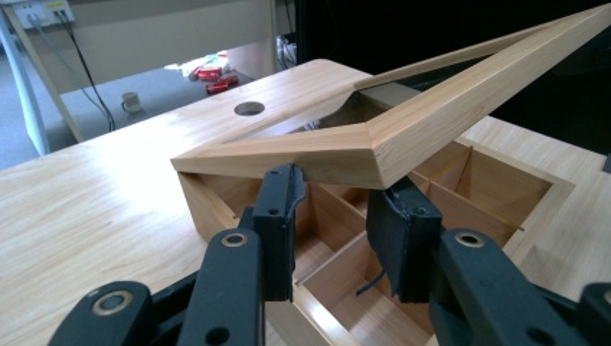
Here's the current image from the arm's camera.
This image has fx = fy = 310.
the point at column 450, row 317 camera distance = 6.6cm
the point at column 287, row 144 farther than the point at column 453, row 327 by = 6.6cm
the point at column 77, row 94–the point at column 287, row 144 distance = 244.7cm
depth margin the point at column 77, row 94 over the point at column 182, row 254 = 172.9cm
